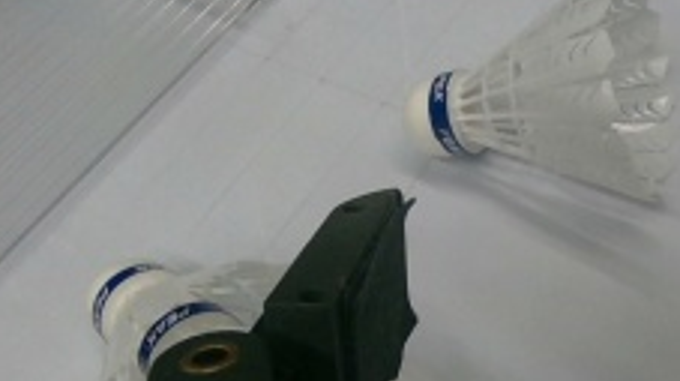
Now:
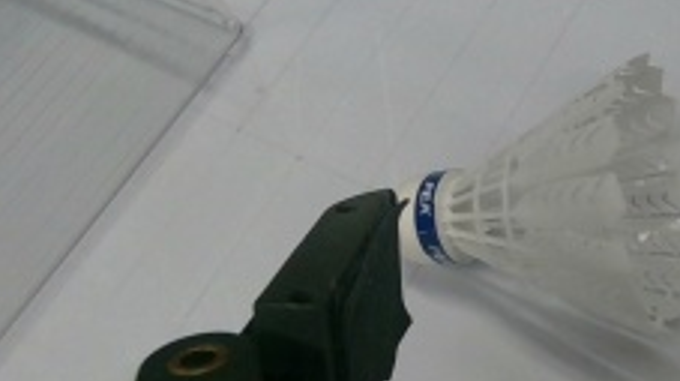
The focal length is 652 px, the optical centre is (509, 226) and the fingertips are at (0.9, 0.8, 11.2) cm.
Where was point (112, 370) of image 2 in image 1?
[139, 250]
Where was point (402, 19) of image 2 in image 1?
out of view
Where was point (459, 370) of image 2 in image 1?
[466, 247]
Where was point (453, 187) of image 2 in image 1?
[462, 87]
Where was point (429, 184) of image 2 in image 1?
[444, 78]
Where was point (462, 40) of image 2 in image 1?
out of view
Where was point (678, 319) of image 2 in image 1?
[658, 201]
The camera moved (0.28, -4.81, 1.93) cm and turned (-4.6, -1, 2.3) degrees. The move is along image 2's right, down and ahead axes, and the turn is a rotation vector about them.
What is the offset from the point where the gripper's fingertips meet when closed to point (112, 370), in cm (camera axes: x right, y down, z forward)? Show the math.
Same point in image 1: (139, 250)
Lens distortion: small
Corrected for the turn = (139, 250) rotated by (4.6, 1, -2.3) degrees = (154, 212)
Parallax in y = 212 − 370 = -158 px
Pixels from centre = 212 − 226 = -14 px
Depth = (focal length × move down − pixels from centre × move ahead) / parallax = (652 × (-4.81) − (-14) × 1.93) / (-158) = (-3136.12 − (-27.02)) / (-158) = -3109.1 / (-158) = 19.7 cm
Right of the camera = (x − centre x) × depth / focal length = (112 − 509) × 19.7 / 652 = -12.0 cm
Down from the camera = (y − centre y) × depth / focal length = (370 − 226) × 19.7 / 652 = 4.4 cm
From the fingertips = (right, down, depth) − fingertips = (-12.0, 4.4, 19.7) − (0.9, 0.8, 11.2) = (-12.9, 3.6, 8.5) cm
Between the fingers? no
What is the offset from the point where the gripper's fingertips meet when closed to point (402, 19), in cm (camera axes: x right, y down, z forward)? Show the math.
Same point in image 1: out of view, so can't triangulate
Depth ≈ 23.5 cm
Right of the camera = (x − centre x) × depth / focal length = (402 − 509) × 23.5 / 652 = -3.9 cm
Down from the camera = (y − centre y) × depth / focal length = (19 − 226) × 23.5 / 652 = -7.5 cm
From the fingertips = (right, down, depth) − fingertips = (-3.9, -7.5, 23.5) − (0.9, 0.8, 11.2) = (-4.8, -8.3, 12.3) cm
Between the fingers? no
